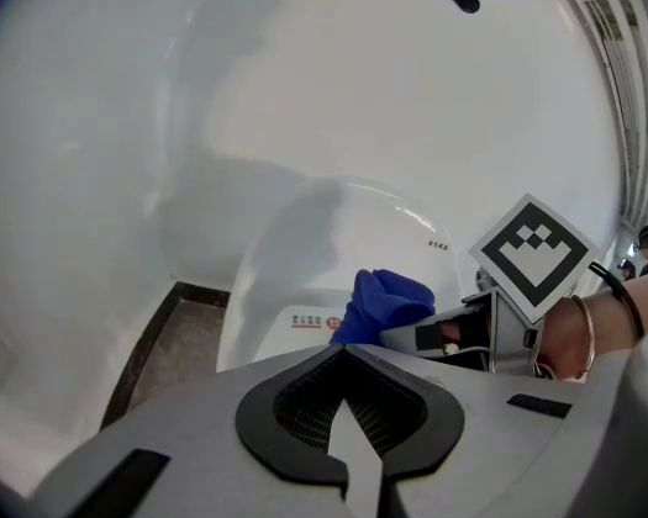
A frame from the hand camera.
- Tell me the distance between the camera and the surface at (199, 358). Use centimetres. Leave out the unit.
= 53.1
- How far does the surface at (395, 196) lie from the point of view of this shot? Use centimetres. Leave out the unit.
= 27.0
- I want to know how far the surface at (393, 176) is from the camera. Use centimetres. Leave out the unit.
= 53.1
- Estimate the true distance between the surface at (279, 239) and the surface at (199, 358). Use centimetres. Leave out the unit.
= 59.8
